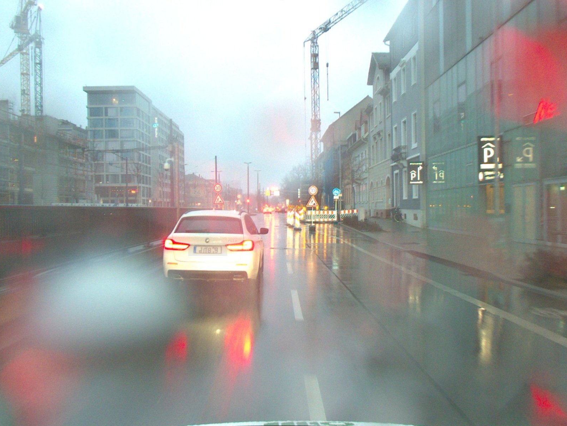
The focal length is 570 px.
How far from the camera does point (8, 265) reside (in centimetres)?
706

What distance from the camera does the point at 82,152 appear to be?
3219 centimetres

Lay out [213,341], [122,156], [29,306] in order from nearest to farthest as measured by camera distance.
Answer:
[29,306]
[213,341]
[122,156]

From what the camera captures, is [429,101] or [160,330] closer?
[160,330]

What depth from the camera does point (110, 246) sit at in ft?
37.2

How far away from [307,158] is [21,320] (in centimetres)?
4293

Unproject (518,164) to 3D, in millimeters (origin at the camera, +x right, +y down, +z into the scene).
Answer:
(10137, -1998, 24683)

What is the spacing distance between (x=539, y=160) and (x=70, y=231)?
18829mm

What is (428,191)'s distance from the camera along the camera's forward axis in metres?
38.8

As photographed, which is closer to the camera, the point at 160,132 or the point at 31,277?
the point at 31,277

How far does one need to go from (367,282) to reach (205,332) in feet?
132

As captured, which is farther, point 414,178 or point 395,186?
point 395,186

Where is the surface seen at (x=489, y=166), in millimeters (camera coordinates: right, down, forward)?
(9064, -1935, 25252)

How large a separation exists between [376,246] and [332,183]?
249 inches

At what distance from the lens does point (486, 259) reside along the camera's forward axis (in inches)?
653

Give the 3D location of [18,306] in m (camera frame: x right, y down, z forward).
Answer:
(-3.15, 1.06, 6.78)

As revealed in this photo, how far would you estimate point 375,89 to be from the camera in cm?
5794

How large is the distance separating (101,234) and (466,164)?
24127mm

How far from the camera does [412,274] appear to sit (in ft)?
138

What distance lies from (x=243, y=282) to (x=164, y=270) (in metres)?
1.33

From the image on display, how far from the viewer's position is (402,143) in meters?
45.6

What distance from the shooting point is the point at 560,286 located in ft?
38.3

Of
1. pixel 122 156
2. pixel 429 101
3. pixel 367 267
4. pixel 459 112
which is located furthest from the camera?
pixel 122 156
